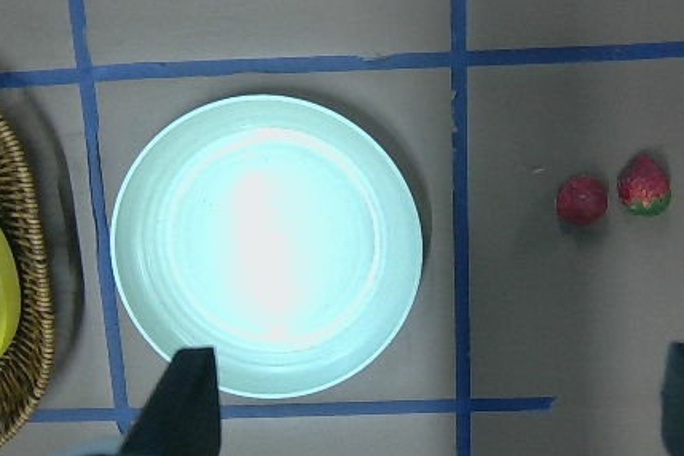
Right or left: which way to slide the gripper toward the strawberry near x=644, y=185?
From what I can see, right.

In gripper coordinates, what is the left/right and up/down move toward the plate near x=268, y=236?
You'd move 0.095 meters left and 0.061 meters down.

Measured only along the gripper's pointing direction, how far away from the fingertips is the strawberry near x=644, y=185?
0.301 meters along the approach axis.

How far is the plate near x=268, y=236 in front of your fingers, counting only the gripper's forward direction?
About 0.319 meters, forward only.

